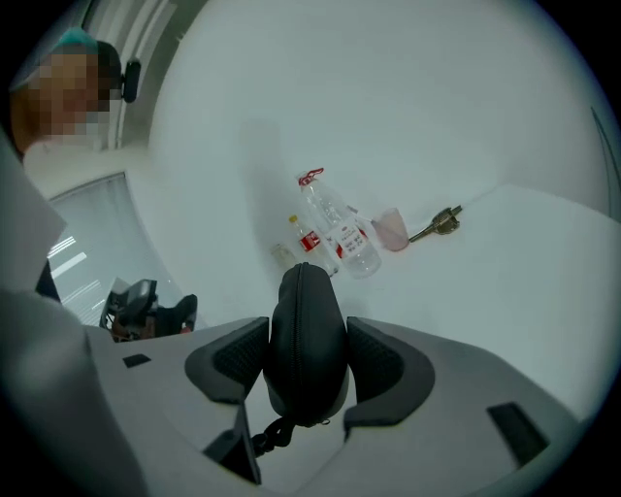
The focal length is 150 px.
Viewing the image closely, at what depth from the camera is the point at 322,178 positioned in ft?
1.34

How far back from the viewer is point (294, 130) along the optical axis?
375 millimetres

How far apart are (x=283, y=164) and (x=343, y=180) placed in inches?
7.90

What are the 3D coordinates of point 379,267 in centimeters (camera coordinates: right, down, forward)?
(17.8, 5.3, 35.3)

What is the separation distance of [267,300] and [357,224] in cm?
62.4

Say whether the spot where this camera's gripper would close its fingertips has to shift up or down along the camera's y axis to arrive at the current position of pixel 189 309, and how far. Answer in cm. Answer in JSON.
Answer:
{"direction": "down", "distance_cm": 2.6}

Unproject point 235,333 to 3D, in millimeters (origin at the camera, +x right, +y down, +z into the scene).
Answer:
(-45, 52, 76)

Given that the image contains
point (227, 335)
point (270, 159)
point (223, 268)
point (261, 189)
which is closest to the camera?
point (227, 335)

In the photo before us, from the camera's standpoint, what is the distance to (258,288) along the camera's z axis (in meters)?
0.73

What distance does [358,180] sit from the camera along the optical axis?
372 millimetres

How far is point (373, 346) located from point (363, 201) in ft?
1.25

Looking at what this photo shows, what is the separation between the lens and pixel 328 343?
93 mm

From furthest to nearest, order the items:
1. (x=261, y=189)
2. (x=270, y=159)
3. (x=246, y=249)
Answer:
(x=246, y=249) → (x=261, y=189) → (x=270, y=159)

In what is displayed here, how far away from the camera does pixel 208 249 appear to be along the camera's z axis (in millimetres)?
820

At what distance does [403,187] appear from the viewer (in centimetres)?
33.1

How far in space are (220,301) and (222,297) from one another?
0.06 metres

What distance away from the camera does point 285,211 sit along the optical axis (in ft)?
1.66

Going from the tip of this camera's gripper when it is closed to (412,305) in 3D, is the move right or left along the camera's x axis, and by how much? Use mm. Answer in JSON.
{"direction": "right", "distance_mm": 209}

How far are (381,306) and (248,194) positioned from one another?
582 mm

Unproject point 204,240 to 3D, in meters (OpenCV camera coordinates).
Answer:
(-0.663, -0.040, 0.805)

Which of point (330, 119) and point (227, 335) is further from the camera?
point (330, 119)

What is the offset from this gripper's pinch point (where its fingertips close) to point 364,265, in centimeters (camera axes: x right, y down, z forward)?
(14.3, -0.6, 24.7)

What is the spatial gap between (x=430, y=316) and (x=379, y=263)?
17.2cm

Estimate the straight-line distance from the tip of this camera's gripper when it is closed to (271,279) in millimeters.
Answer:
594

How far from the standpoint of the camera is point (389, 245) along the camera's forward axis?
0.36 m

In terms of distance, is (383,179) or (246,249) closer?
(383,179)

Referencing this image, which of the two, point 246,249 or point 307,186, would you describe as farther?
point 246,249
